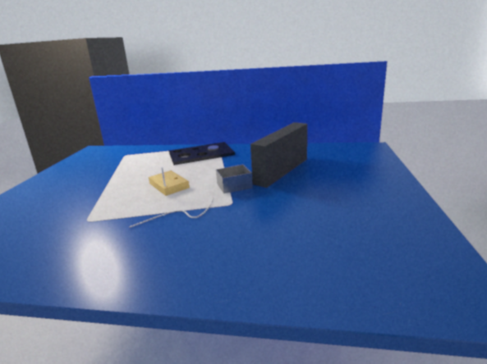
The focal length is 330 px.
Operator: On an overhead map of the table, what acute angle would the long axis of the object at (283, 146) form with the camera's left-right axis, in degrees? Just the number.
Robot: 54
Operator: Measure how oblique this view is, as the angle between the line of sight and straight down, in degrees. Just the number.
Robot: 66
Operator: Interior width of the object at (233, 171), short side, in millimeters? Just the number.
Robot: 66
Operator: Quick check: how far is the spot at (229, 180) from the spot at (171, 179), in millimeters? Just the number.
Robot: 175
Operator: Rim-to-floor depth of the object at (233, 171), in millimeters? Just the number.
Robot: 43
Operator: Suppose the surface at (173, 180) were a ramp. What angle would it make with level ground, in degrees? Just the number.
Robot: 1
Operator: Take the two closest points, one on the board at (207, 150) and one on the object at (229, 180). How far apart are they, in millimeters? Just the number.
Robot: 204
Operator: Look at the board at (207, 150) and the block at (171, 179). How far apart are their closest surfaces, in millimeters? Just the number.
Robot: 94
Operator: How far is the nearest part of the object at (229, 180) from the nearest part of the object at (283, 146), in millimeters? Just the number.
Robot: 8
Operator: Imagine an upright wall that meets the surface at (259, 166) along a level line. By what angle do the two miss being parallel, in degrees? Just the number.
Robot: 0
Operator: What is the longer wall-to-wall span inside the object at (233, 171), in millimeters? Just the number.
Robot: 77
